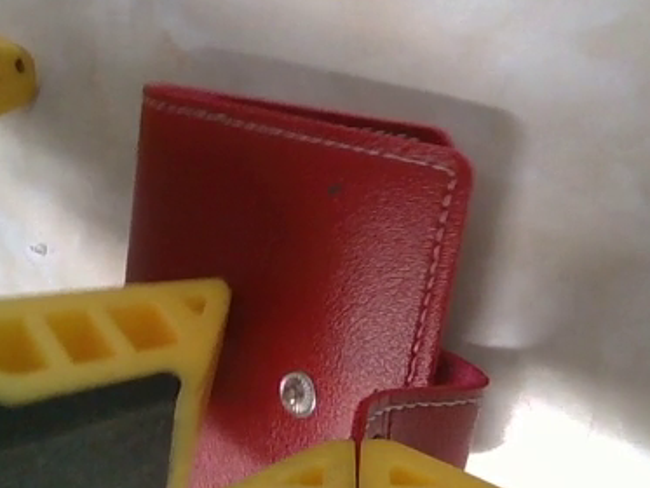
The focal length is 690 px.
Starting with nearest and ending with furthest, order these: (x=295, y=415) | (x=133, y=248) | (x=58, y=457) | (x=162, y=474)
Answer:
(x=58, y=457) → (x=162, y=474) → (x=295, y=415) → (x=133, y=248)

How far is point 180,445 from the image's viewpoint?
4.33 inches

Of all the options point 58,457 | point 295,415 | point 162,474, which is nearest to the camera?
point 58,457

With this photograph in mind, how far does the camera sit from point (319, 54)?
0.139 metres

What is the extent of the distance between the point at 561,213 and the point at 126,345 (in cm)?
7.4

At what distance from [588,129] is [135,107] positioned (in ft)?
0.358

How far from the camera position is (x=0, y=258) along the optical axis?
21.0 centimetres

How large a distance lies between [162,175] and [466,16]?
0.069 metres

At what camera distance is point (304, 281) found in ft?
0.420

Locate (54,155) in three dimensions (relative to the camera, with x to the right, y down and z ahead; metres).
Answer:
(-0.074, -0.024, 0.190)

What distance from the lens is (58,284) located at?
19.5 centimetres

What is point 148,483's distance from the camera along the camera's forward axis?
0.359ft

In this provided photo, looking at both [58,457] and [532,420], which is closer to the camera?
[58,457]

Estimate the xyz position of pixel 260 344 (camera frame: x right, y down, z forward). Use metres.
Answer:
(-0.012, 0.019, 0.136)

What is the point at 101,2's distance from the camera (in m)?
0.173

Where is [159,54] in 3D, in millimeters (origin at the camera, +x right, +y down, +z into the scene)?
(-39, -45, 164)

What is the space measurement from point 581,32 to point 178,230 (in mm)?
86

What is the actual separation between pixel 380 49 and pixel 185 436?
78 millimetres

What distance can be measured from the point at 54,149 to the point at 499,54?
0.127 meters

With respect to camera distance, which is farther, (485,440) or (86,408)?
(485,440)

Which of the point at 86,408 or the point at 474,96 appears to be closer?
the point at 86,408

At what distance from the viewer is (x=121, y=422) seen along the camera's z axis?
3.73 inches

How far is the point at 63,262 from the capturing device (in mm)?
193
